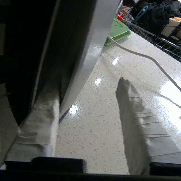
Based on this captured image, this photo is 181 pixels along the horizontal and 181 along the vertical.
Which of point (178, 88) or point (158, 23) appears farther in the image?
point (158, 23)

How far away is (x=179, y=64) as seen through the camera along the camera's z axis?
0.616m

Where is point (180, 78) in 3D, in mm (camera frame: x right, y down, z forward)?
(285, -38, 547)

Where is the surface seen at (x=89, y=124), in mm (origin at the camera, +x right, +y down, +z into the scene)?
(-2, 62, 295)

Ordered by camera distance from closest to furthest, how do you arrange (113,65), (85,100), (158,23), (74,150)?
(74,150) → (85,100) → (113,65) → (158,23)

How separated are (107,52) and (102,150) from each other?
0.975 ft

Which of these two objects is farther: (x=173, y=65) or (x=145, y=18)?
(x=145, y=18)

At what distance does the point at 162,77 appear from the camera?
50.7cm

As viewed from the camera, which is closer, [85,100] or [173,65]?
[85,100]

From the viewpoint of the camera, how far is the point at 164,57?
61.1 cm

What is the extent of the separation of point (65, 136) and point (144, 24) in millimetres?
958

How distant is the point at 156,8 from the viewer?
0.983 m

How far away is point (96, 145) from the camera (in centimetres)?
27.2

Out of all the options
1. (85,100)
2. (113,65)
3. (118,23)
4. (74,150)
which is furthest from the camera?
(118,23)

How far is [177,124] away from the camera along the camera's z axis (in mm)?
396

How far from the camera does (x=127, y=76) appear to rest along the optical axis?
1.443 ft

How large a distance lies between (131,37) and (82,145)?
473 mm

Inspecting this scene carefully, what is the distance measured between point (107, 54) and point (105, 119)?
0.224 m

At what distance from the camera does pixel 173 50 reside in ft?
3.296

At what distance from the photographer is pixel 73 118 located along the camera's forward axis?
29.2cm

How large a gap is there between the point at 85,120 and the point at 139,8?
985mm

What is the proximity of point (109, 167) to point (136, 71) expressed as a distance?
0.956 feet

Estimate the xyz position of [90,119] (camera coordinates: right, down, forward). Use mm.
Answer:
(-1, 53, 304)
